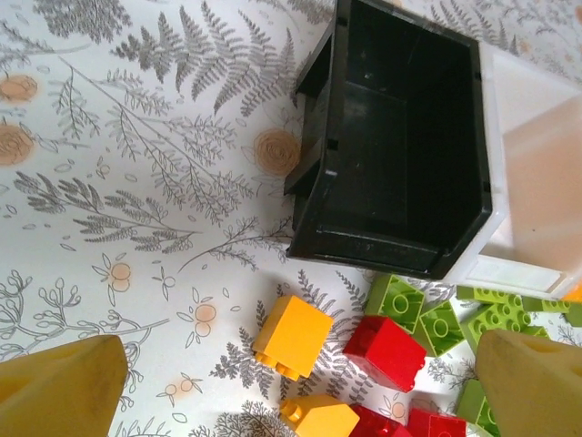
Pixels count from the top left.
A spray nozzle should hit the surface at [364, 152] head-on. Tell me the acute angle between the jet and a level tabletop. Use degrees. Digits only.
90

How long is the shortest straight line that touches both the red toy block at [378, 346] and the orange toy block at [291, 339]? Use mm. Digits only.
28

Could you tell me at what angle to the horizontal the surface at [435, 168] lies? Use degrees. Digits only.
90

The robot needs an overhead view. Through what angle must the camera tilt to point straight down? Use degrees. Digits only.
25

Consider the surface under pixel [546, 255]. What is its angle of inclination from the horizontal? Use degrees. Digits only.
88

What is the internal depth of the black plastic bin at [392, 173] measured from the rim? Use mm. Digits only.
76

